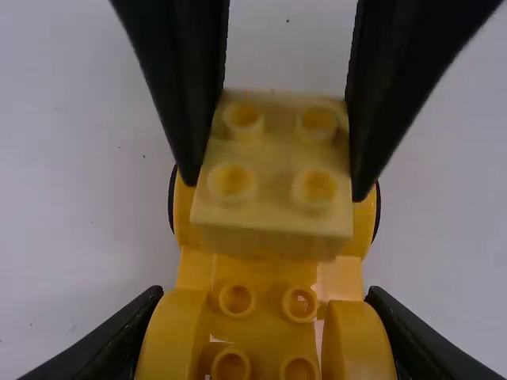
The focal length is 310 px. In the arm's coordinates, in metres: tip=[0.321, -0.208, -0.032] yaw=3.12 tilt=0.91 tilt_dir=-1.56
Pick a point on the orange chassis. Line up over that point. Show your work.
Orange chassis: at (268, 315)
Where the gripper would land: (261, 305)
Error right in the picture ≈ 0.003 m
Error up in the picture ≈ -0.004 m
Picture right, in the arm's axes = (cos(yaw), sin(yaw)) = (cos(3.12), sin(3.12)) = (-1.000, 0.022)
Picture up, in the arm's axes = (-sin(yaw), cos(yaw)) = (-0.022, -1.000)
Move = error right * picture right + error up * picture up = 0.003 * (-1.000, 0.022) + (-0.004) * (-0.022, -1.000) = (-0.003, 0.004) m
New position = tip + move = (0.321, -0.208) + (-0.003, 0.004) = (0.318, -0.204) m
Distance to move = sqrt((-0.003)^2 + 0.004^2) = 0.005 m
Lined up to begin with (within 0.02 m)? 0.005 < 0.02, so yes
